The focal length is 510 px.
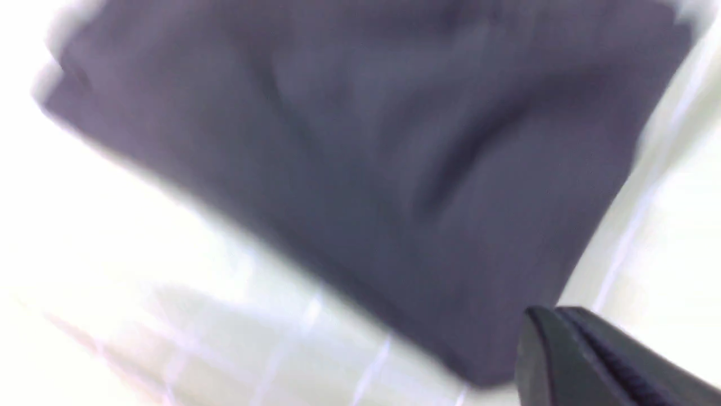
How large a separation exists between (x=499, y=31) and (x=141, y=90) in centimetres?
23.6

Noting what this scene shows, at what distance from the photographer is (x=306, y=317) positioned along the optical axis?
0.310m

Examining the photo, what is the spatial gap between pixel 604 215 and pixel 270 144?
0.210 meters

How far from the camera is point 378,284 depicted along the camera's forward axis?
1.019 ft

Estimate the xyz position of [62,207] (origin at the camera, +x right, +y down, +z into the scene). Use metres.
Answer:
(-0.207, -0.003, 0.345)

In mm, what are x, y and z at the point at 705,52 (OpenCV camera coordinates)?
(214, -102, 328)

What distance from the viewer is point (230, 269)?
322 millimetres

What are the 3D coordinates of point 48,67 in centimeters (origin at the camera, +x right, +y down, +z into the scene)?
(-23.6, -10.6, 37.6)

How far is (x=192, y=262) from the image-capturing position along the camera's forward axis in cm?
32.5

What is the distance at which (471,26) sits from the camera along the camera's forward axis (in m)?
0.322

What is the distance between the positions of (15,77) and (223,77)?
0.177 m

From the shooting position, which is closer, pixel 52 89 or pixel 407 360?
pixel 407 360

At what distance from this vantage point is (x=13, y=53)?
383mm

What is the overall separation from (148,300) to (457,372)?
0.195 metres

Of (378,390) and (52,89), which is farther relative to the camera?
(52,89)

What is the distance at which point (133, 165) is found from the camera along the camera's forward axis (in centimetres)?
34.6

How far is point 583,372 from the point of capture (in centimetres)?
8.7

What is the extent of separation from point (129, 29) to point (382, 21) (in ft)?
0.564

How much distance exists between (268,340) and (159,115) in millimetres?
163

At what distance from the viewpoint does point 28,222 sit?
345 mm
